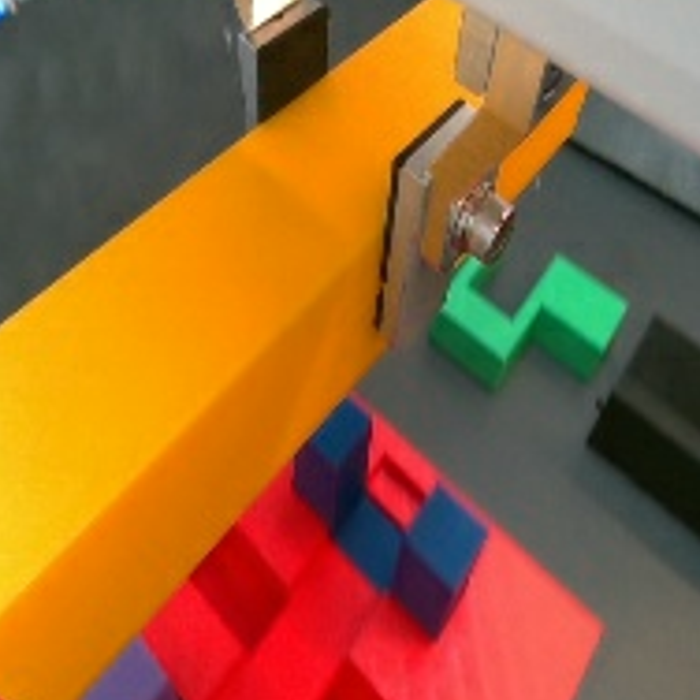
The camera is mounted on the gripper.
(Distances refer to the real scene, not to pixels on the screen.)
The vector from the point at (x=441, y=452) to the point at (x=411, y=80) has a length of 0.29 m.
Comparing the point at (x=426, y=9) and the point at (x=441, y=452), the more distant object is the point at (x=441, y=452).
In this image, the depth of the point at (x=180, y=102) is roughly 0.45 m.
Measured from the camera, the farther of the point at (x=616, y=199) and the point at (x=9, y=426) is the point at (x=616, y=199).
Comparing how far the point at (x=411, y=80) and the point at (x=57, y=240) are from the camera, the farther is the point at (x=57, y=240).
The segment joining the point at (x=57, y=240) and the point at (x=426, y=9) has a length of 0.31 m.
